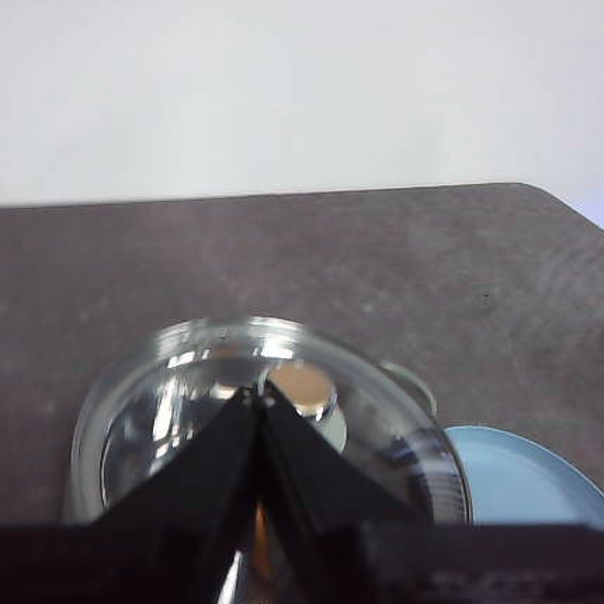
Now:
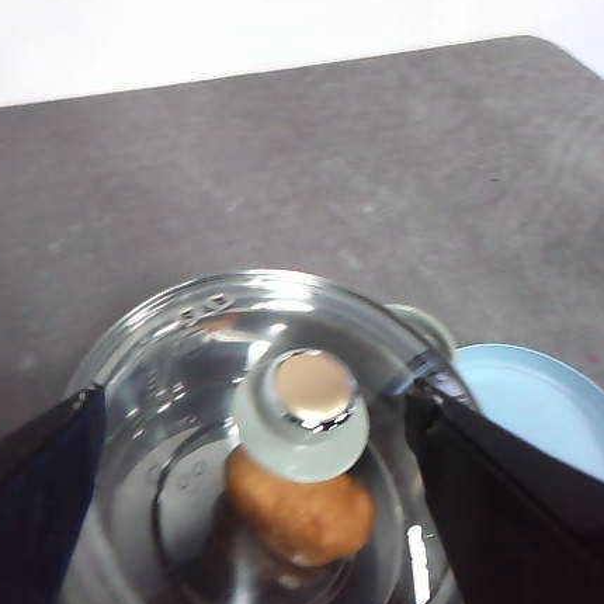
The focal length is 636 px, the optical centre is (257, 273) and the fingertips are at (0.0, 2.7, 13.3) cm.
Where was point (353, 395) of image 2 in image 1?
[336, 400]
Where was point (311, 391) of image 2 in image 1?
[300, 392]
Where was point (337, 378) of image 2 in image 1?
[323, 385]
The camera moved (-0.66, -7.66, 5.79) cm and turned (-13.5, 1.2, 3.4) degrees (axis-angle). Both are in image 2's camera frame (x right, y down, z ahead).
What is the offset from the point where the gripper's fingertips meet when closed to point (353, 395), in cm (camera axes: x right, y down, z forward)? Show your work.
Match in image 1: (336, 400)
Lens distortion: small
With the camera's turn undone = (336, 400) rotated by (13.5, -1.2, -3.4) degrees = (324, 244)
Parallax in y = 244 - 395 = -151 px
Pixels from centre = 244 - 273 = -29 px
Depth = (focal length × move down - pixels from centre × move ahead) / parallax = (636 × (-7.66) - (-29) × 5.79) / (-151) = (-4871.76 - (-167.91)) / (-151) = -4703.85 / (-151) = 31.2 cm
Right of the camera = (x - centre x) × depth / focal length = (353 - 257) × 31.2 / 636 = 4.7 cm
Down from the camera = (y - centre y) × depth / focal length = (395 - 273) × 31.2 / 636 = 6.0 cm
Offset = (right, down, depth) - fingertips = (4.7, 6.0, 31.2) - (0.0, 2.7, 13.3) = (4.7, 3.3, 17.9) cm
Between the fingers? no
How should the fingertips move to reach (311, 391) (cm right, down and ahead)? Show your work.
Match in image 1: (300, 392)
Lens distortion: small
With the camera's turn undone = (300, 392) rotated by (13.5, -1.2, -3.4) degrees = (288, 238)
Parallax in y = 238 - 391 = -153 px
Pixels from centre = 238 - 273 = -35 px
Depth = (focal length × move down - pixels from centre × move ahead) / parallax = (636 × (-7.66) - (-35) × 5.79) / (-153) = (-4871.76 - (-202.65)) / (-153) = -4669.11 / (-153) = 30.5 cm
Right of the camera = (x - centre x) × depth / focal length = (311 - 257) × 30.5 / 636 = 2.6 cm
Down from the camera = (y - centre y) × depth / focal length = (391 - 273) × 30.5 / 636 = 5.7 cm
Offset = (right, down, depth) - fingertips = (2.6, 5.7, 30.5) - (0.0, 2.7, 13.3) = (2.6, 3.0, 17.2) cm
Between the fingers? no
